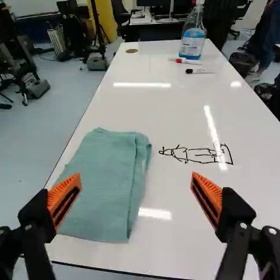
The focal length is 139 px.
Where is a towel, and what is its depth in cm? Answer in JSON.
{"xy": [102, 183], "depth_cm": 26.1}
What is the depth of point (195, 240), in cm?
20.6
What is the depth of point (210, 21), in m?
1.36
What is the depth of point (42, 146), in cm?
144.6
